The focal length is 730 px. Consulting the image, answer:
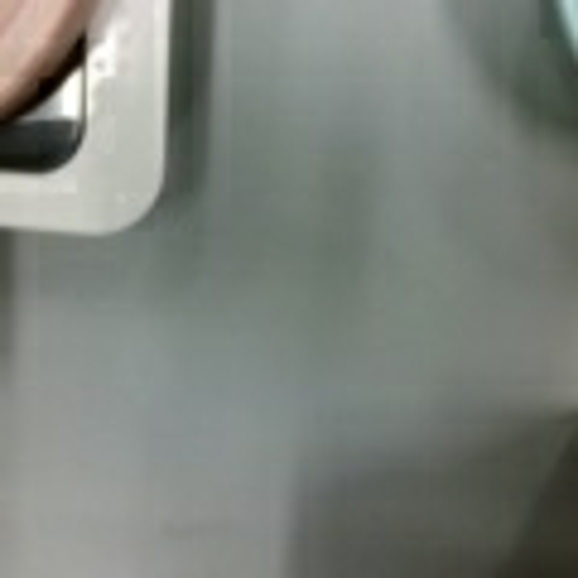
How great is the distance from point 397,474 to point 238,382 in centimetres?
6.3

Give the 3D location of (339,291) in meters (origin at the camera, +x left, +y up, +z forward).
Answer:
(-0.009, 0.006, 0.230)

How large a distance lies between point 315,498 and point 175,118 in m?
0.14

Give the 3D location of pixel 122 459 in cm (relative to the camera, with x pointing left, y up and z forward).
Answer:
(6.5, -5.1, 25.1)

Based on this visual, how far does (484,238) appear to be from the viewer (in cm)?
22.3

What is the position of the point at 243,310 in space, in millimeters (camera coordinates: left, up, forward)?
(22, 0, 234)

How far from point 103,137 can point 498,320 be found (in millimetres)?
130

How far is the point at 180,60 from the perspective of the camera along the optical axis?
0.21 metres

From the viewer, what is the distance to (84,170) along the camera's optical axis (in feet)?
0.61

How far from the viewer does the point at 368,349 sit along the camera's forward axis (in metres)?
0.24

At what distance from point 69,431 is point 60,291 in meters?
0.05

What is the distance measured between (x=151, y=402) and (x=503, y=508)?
0.13m

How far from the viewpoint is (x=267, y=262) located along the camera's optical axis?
228 mm

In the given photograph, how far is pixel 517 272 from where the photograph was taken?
0.742 feet

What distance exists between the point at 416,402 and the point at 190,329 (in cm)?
7.8

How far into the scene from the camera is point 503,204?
0.719 feet

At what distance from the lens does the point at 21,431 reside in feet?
0.81

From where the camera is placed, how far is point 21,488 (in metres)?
0.26
